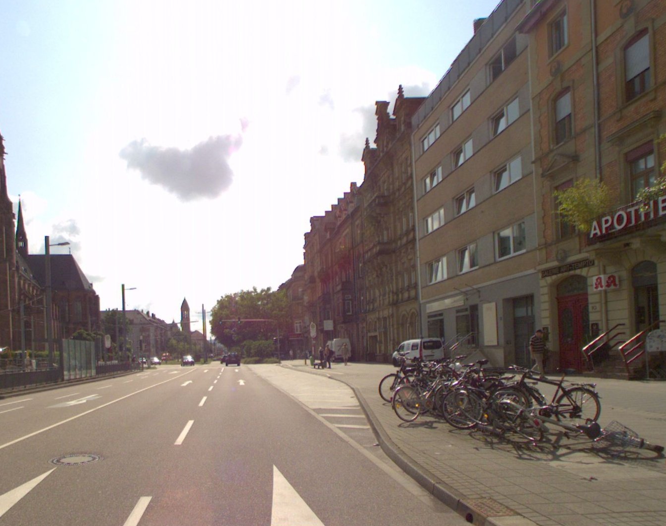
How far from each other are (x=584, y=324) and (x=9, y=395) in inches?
954

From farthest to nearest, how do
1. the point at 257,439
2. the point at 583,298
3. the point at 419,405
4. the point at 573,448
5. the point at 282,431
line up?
the point at 583,298, the point at 419,405, the point at 282,431, the point at 257,439, the point at 573,448

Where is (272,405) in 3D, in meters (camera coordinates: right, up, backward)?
(-1.75, -4.01, -13.40)

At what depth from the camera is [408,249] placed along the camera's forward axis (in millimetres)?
39622

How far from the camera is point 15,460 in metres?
5.74

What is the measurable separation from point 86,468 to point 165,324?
5267 centimetres

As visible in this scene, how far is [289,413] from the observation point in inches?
456

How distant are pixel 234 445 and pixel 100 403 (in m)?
8.84

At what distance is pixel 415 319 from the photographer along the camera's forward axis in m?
38.1

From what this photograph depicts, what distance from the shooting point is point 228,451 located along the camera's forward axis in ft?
22.5

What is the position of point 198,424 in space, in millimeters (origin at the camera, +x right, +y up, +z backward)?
(-2871, -3363, -9611)

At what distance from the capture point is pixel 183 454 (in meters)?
6.57

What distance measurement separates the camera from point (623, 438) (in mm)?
6684

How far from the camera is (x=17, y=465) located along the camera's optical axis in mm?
5469

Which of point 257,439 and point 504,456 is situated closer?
point 504,456

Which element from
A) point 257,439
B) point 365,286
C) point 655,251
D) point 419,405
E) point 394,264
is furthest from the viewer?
point 365,286

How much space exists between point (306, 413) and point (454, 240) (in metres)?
22.3

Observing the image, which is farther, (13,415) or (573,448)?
(13,415)

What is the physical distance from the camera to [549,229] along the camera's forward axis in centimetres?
2327

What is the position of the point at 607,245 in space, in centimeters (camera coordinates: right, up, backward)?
(895, 35, -1906)

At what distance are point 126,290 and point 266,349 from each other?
87.5 ft

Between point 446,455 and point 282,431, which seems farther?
point 282,431

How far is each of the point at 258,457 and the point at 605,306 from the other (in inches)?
673
